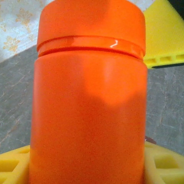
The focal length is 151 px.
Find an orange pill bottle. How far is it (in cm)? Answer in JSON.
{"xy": [86, 107], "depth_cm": 5.5}
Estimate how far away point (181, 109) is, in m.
0.332
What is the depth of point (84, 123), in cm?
5.5
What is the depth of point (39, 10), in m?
0.502
